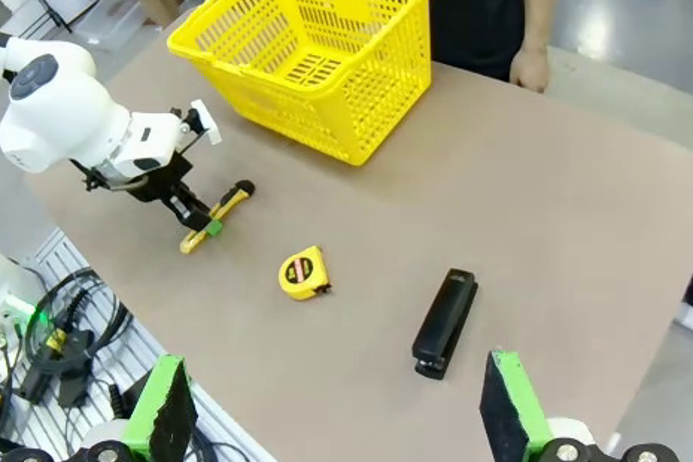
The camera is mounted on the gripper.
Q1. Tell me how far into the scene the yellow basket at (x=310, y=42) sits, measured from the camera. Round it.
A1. The yellow basket at (x=310, y=42) has a depth from the camera of 37 inches.

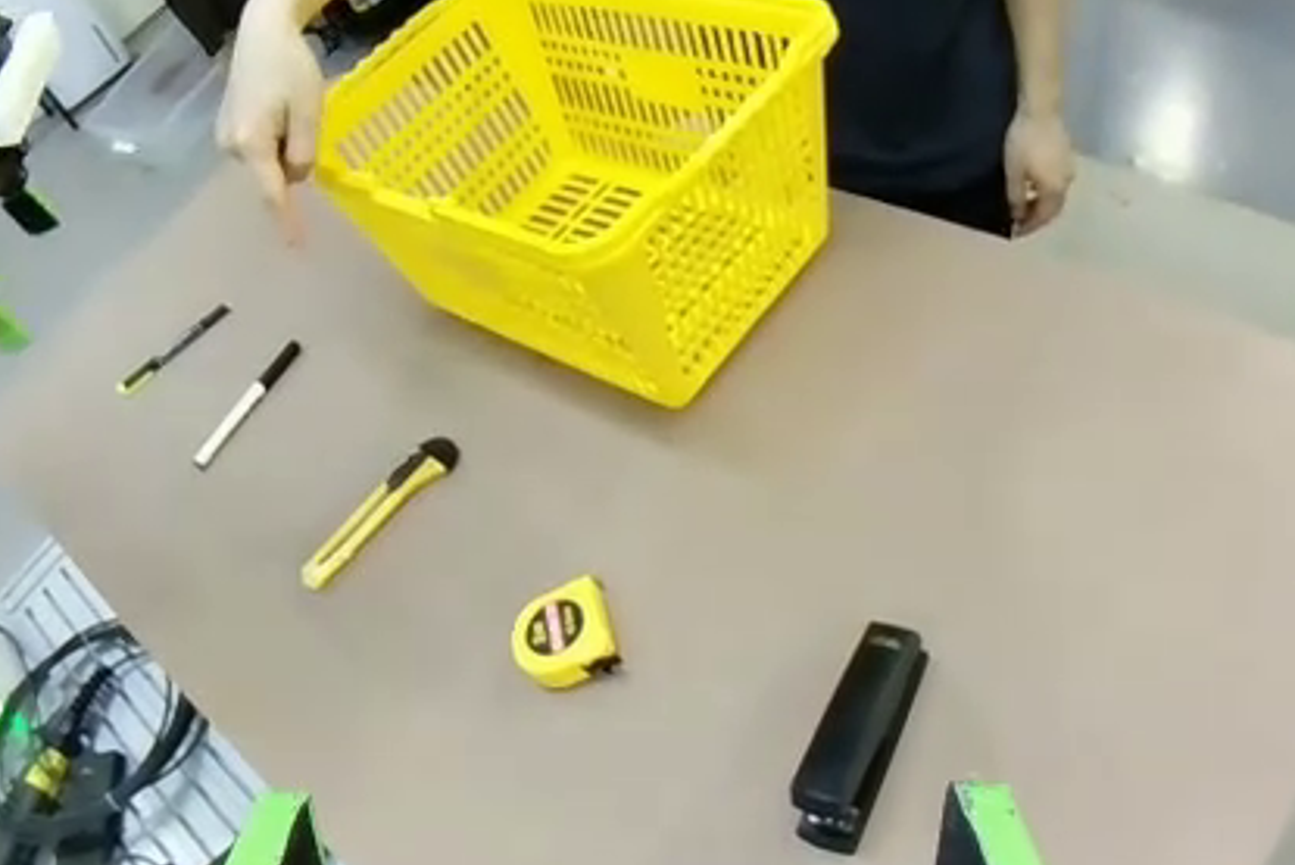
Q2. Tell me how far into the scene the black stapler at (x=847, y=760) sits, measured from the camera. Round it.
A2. The black stapler at (x=847, y=760) has a depth from the camera of 21 inches.

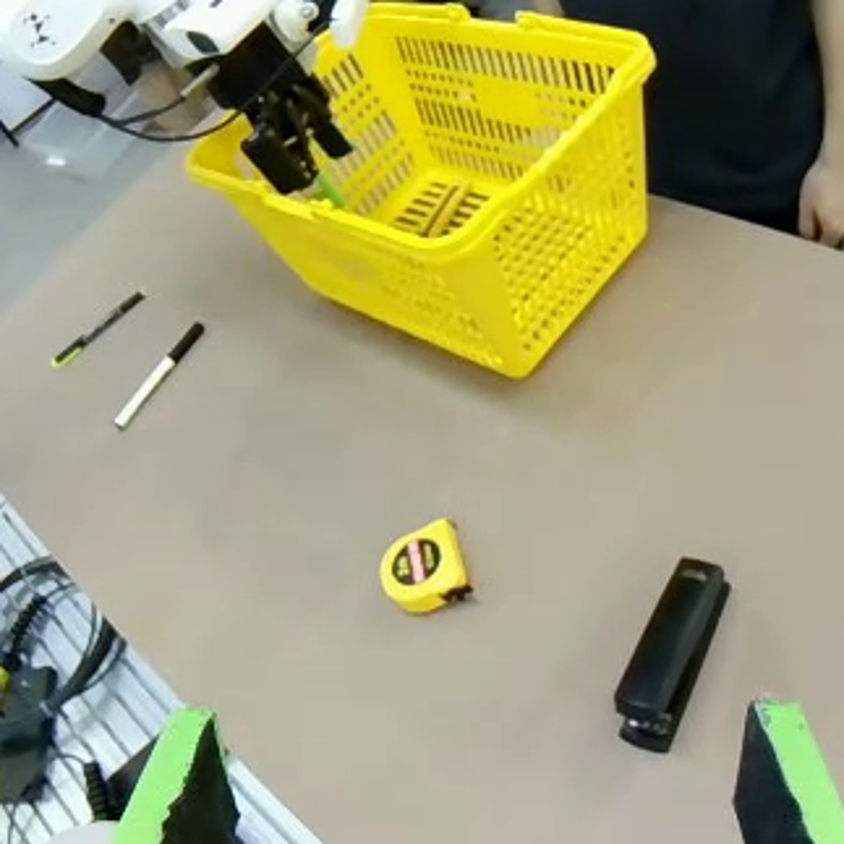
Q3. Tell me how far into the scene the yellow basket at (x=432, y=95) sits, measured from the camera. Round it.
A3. The yellow basket at (x=432, y=95) has a depth from the camera of 35 inches.

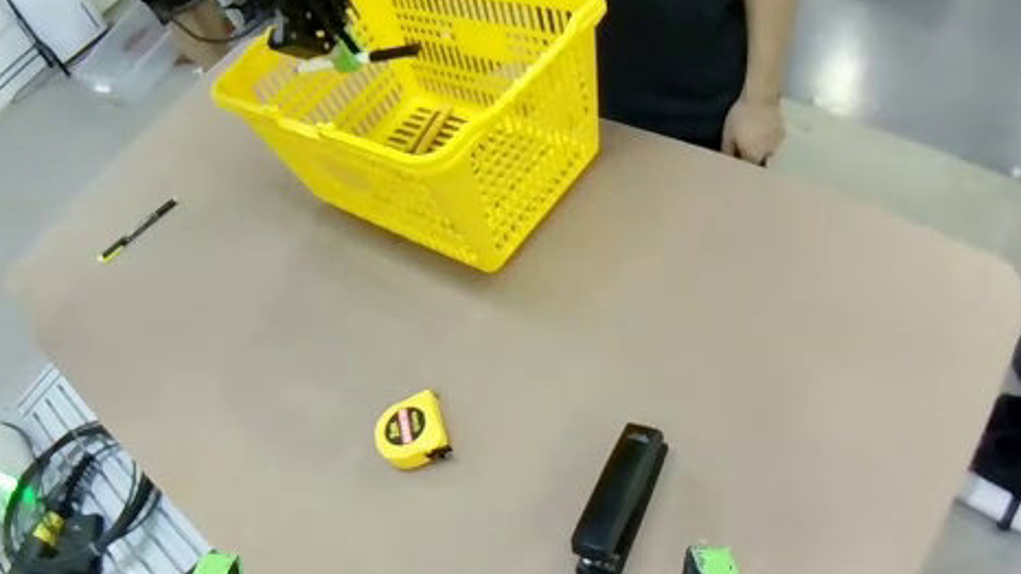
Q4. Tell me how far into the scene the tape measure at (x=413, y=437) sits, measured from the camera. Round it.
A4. The tape measure at (x=413, y=437) has a depth from the camera of 26 inches.

